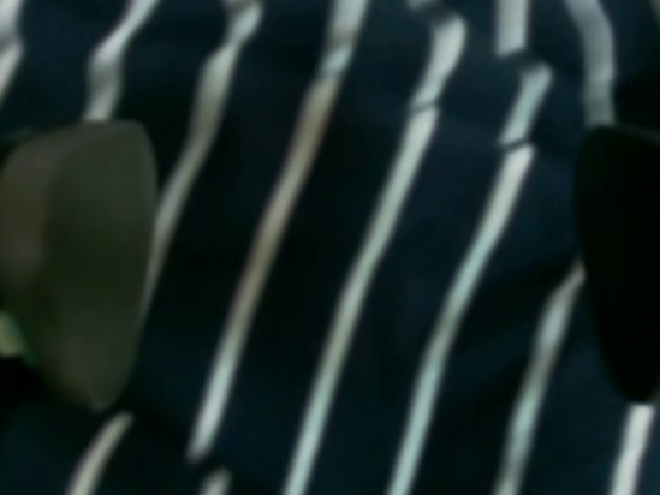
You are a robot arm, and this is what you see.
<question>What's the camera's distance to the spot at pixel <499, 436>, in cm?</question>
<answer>17</answer>
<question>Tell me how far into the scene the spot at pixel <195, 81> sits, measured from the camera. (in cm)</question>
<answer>17</answer>
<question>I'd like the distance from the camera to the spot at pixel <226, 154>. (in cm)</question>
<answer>17</answer>
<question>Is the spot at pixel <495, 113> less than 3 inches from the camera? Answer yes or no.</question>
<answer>No.</answer>
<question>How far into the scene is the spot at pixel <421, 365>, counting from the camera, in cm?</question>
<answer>17</answer>
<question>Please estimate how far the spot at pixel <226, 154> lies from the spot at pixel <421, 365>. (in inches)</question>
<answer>3</answer>
